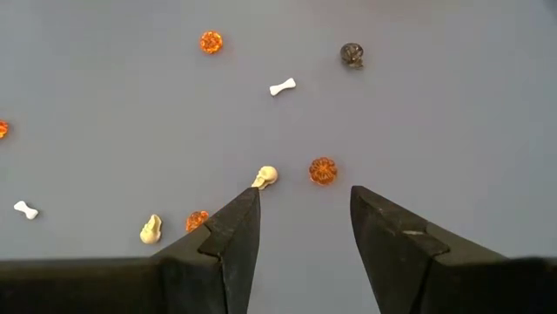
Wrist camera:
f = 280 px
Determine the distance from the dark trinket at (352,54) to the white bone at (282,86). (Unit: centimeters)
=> About 7.0cm apart.
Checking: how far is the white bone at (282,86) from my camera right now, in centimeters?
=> The white bone at (282,86) sits about 26.8cm away.
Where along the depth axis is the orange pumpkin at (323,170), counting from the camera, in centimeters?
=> 23.6cm or so.
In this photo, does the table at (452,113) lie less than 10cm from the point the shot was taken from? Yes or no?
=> no
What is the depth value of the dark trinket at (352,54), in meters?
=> It's about 0.257m away.
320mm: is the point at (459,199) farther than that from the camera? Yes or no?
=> no
